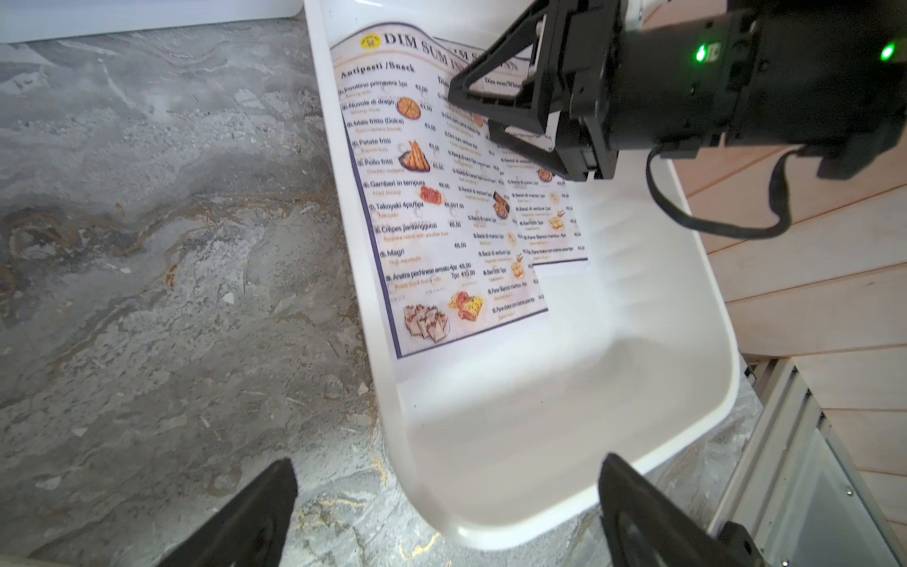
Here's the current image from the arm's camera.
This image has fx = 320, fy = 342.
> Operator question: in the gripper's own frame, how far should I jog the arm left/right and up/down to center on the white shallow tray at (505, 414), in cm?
3.9 cm right; 7.4 cm down.
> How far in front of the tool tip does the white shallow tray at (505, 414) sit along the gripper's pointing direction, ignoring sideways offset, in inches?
Around 3.5 in.
